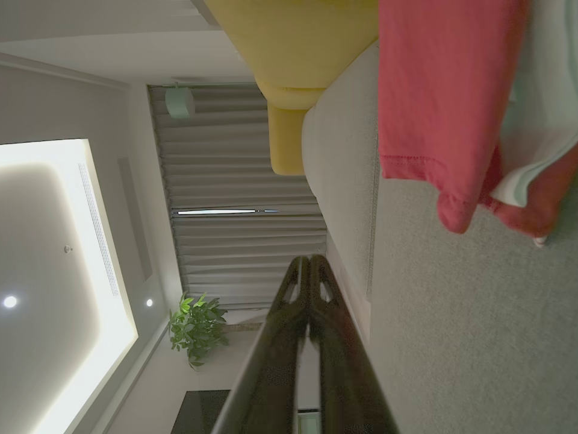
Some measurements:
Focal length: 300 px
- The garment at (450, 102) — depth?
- 0.14 metres
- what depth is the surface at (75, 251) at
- 2.83 metres
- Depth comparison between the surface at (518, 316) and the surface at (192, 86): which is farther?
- the surface at (192, 86)
